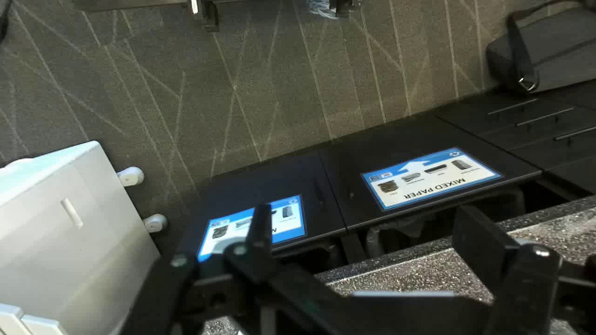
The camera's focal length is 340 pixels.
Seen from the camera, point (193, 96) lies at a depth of 1238mm.
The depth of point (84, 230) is 1073mm.
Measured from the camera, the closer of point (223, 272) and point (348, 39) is point (223, 272).
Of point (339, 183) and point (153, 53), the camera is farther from point (153, 53).
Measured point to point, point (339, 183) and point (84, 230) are 807mm apart.
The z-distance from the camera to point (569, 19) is 1066mm.
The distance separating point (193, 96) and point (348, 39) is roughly 587mm.
